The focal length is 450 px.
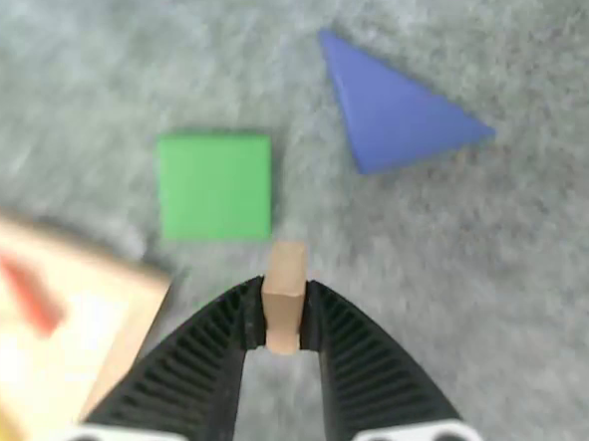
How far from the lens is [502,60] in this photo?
0.500ft

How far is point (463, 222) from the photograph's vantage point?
0.561 ft

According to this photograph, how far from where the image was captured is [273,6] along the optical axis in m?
0.14

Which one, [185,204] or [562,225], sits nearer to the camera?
[185,204]

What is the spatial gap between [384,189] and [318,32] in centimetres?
5.9

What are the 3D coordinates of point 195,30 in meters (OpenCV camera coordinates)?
(-0.031, -0.060, 0.144)

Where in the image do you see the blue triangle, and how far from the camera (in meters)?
(394,113), 0.147 meters

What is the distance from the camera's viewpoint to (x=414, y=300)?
0.18 meters

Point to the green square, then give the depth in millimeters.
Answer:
[215,185], 149 millimeters

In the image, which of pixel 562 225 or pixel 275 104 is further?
pixel 562 225

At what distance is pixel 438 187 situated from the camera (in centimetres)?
16.6

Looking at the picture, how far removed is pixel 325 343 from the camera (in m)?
0.10

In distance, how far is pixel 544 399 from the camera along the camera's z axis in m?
0.20

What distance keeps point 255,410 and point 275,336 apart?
3.04 inches

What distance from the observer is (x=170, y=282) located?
166 mm

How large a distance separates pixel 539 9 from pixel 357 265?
10.8 centimetres

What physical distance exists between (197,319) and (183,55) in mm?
86

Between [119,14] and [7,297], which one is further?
[7,297]

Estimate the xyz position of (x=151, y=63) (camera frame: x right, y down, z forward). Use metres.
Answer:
(-0.045, -0.050, 0.146)
